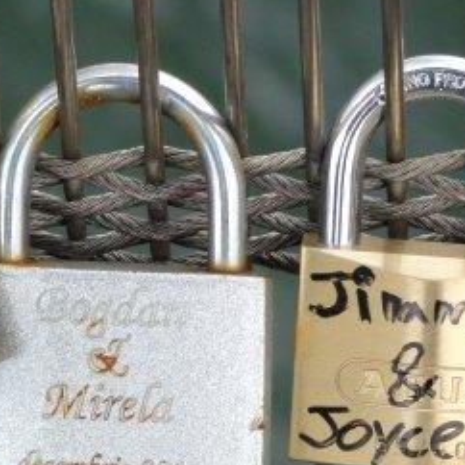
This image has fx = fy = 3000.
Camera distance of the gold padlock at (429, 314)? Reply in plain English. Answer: From where the picture was taken, the gold padlock at (429, 314) is about 0.573 m away.
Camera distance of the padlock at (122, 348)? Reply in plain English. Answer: The estimated depth of the padlock at (122, 348) from the camera is 0.584 m.
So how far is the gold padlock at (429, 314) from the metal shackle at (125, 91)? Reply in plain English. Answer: Between the gold padlock at (429, 314) and the metal shackle at (125, 91), the distance is 0.076 m.
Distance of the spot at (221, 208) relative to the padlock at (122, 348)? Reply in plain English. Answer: distance from the padlock at (122, 348) to the spot at (221, 208) is roughly 0.033 m
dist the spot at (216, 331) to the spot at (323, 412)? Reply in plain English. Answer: Going straight from the spot at (216, 331) to the spot at (323, 412) covers 0.026 m.
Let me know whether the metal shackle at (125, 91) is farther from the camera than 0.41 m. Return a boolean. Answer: true
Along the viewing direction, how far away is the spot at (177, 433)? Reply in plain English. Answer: The depth at the spot at (177, 433) is 0.584 m.
